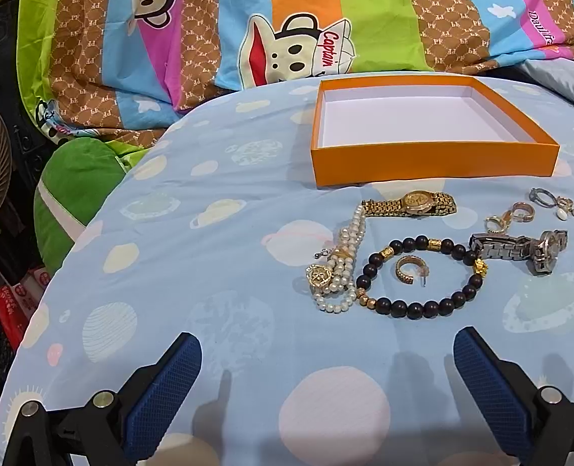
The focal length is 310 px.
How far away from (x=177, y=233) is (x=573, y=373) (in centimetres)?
26.9

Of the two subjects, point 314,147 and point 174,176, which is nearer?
point 314,147

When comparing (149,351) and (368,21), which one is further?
(368,21)

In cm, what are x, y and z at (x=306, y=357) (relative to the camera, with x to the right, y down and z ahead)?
(0.8, 5.8, 13.6)

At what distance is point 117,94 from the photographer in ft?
1.67

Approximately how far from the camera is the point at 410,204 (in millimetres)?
191

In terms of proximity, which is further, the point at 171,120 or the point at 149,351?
the point at 171,120

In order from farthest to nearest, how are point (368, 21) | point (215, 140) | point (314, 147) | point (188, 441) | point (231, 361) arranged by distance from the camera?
1. point (368, 21)
2. point (215, 140)
3. point (314, 147)
4. point (231, 361)
5. point (188, 441)

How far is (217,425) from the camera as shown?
0.387 feet

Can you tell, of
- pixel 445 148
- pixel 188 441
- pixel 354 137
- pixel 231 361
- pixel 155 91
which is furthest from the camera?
pixel 155 91

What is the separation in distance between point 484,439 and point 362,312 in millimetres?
86

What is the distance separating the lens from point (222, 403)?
12.6cm

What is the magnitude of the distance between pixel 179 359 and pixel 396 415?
88mm

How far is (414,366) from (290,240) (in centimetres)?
10.8

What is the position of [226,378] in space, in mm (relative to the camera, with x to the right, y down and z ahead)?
(-31, 69, 135)

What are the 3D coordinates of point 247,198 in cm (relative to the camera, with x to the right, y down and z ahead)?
(-3.1, -2.7, 24.2)

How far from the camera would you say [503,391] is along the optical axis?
0.06 meters

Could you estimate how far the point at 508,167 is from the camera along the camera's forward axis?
19.0 centimetres

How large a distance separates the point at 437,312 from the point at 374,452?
72 mm

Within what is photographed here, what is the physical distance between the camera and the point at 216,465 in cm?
10.3

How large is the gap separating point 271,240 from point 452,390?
0.14m

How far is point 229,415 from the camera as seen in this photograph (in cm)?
12.1

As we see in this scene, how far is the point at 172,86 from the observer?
0.57m
